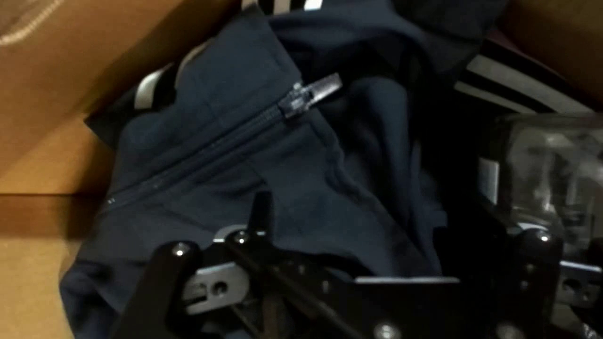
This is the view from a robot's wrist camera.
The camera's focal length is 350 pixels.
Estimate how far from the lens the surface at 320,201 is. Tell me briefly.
15.6 cm, roughly.
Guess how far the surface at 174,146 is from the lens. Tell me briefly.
Depth: 15.3 cm.
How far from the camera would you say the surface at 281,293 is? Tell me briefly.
Around 8.9 cm.
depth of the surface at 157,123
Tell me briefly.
15.6 cm or so.
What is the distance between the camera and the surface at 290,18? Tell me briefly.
Maybe 15.7 cm.
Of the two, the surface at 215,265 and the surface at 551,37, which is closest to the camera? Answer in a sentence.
The surface at 215,265 sits closer.
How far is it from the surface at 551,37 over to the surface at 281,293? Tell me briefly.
18.1 cm or so.
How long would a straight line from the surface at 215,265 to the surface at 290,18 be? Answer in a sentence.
My estimate is 11.2 cm.
